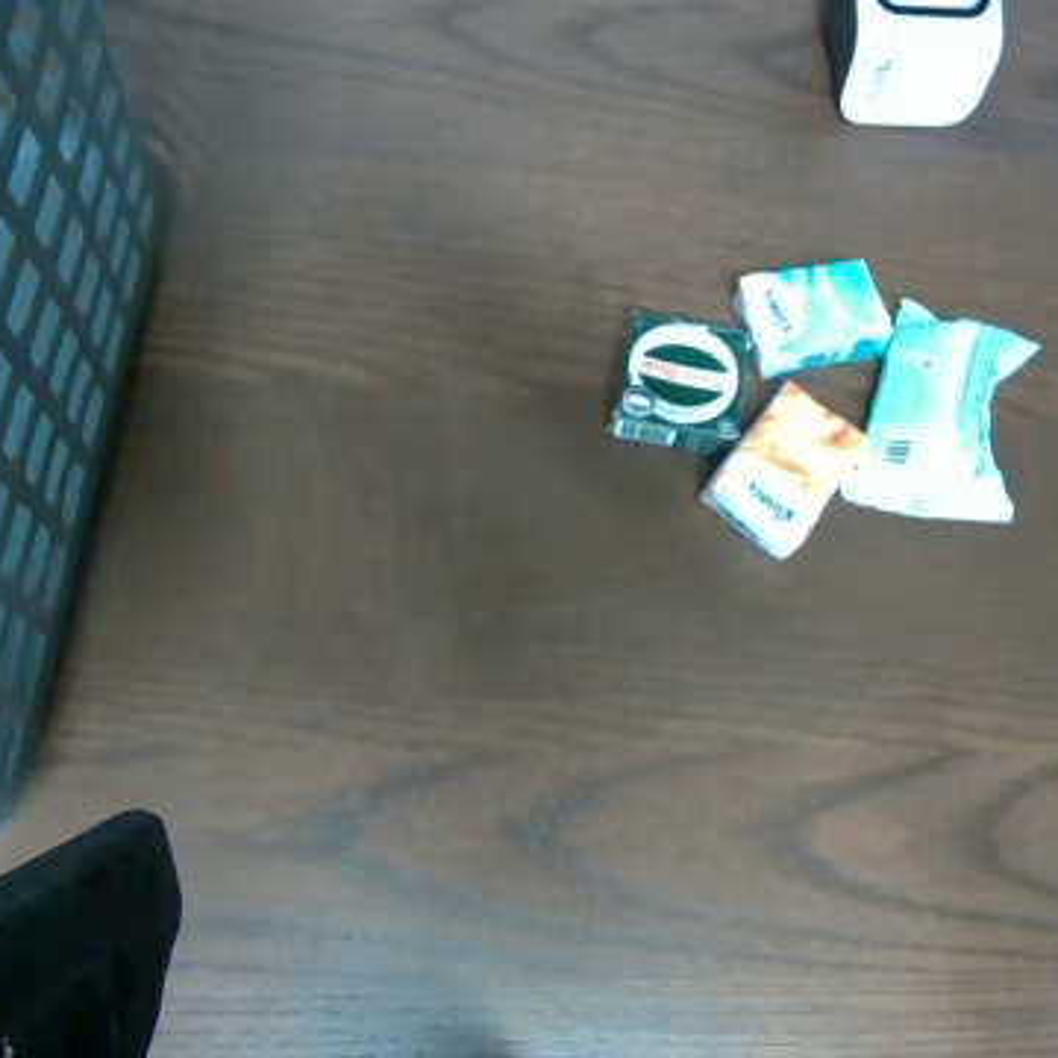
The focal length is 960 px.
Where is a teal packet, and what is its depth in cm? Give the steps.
Position in the image: (809, 307)
Edge pixels: (749, 328), (881, 303)
Apparent size = √((881 − 749)² + (328 − 303)²) = 134 px
Actual size ≈ 7.3 cm
Depth = focal length × actual size ÷ apparent size = 960 × 7.3 ÷ 134 = 52.3 cm
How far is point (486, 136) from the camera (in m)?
0.542
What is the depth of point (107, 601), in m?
0.427
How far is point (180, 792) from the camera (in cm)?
40.5
